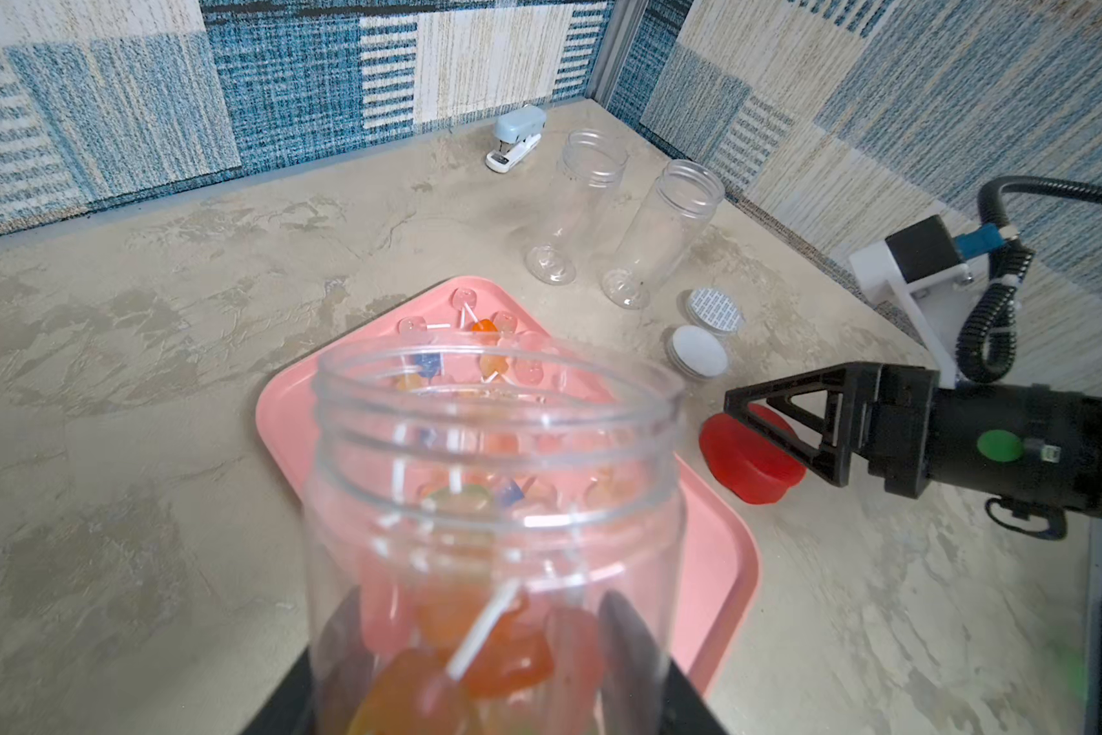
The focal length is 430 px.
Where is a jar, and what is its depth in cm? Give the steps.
Pixel: (675, 212)
Endpoints: (633, 219), (686, 251)
Size in pixels = √((686 - 633)² + (251 - 219)²) = 62 px
Physical size ≈ 5.3 cm
Depth = focal length · physical size / size in pixels = 430 · 5.3 / 62 = 36.8 cm
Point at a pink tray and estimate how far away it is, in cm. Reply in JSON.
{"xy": [719, 548], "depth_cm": 30.3}
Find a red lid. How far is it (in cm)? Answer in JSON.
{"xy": [753, 467], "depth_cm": 31.6}
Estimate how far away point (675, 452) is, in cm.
34.1
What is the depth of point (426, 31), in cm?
47.9
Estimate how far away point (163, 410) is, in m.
0.282
